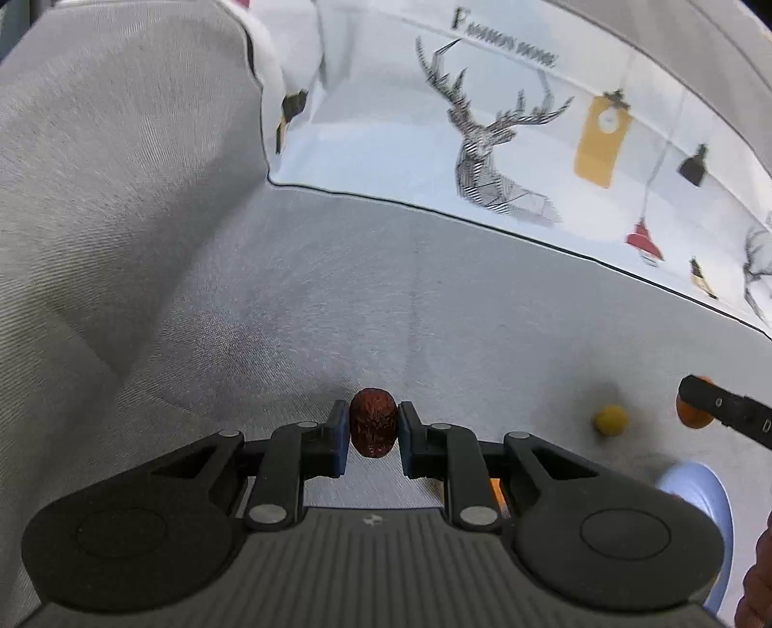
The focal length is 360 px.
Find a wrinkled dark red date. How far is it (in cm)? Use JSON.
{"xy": [374, 408], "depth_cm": 14.1}
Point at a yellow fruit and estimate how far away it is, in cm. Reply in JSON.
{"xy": [609, 421], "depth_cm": 23.2}
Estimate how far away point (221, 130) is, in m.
0.17
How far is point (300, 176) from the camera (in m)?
0.31
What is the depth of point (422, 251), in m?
0.29
